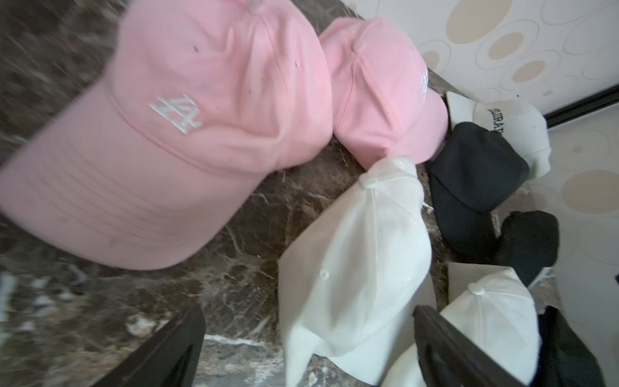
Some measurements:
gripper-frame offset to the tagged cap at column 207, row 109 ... left 8 cm, up 7 cm, forward 12 cm
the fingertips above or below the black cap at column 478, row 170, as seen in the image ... below
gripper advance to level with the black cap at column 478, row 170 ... 25 cm
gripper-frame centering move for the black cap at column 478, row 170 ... right 27 cm, down 3 cm
